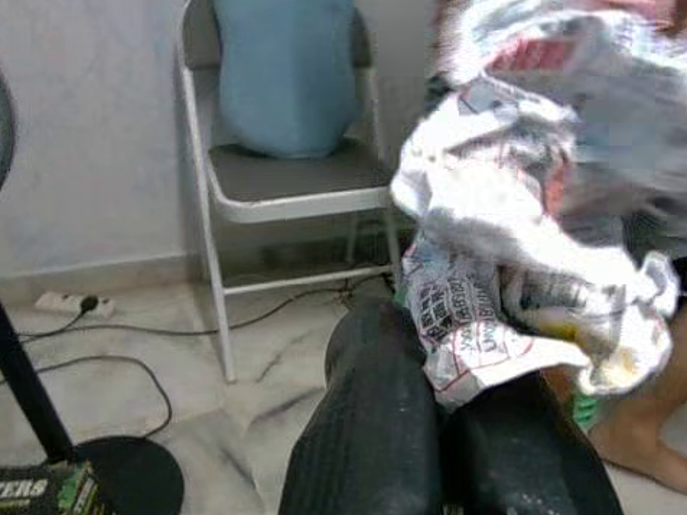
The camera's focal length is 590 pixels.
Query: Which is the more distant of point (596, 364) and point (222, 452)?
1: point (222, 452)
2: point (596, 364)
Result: 1
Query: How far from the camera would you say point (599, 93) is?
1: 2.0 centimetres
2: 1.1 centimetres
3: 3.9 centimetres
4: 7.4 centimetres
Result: 4
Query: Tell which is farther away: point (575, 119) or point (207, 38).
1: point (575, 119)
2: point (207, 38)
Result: 2
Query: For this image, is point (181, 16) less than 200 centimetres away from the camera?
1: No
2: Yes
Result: 2
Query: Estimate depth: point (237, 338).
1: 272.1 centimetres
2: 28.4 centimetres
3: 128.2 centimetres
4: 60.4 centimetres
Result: 3
